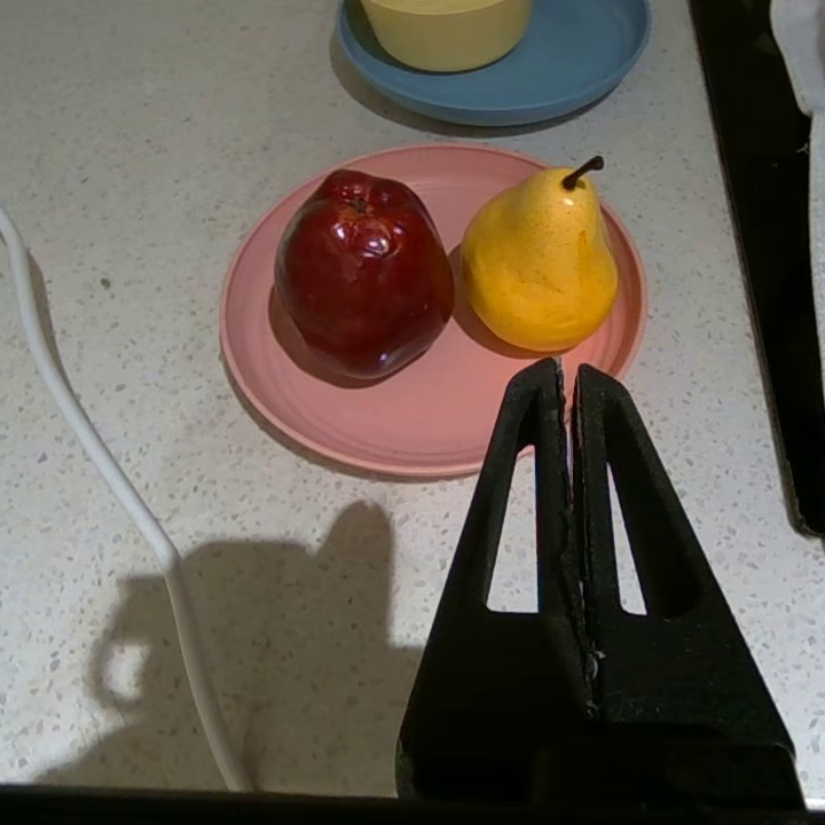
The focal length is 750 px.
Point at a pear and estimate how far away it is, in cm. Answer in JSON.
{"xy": [541, 262], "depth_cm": 29.6}
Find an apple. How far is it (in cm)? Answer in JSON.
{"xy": [363, 276], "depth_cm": 27.9}
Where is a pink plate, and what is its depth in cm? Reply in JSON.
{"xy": [347, 424], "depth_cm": 32.3}
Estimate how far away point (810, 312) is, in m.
0.365
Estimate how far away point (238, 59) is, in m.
0.472
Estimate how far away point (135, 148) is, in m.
0.425
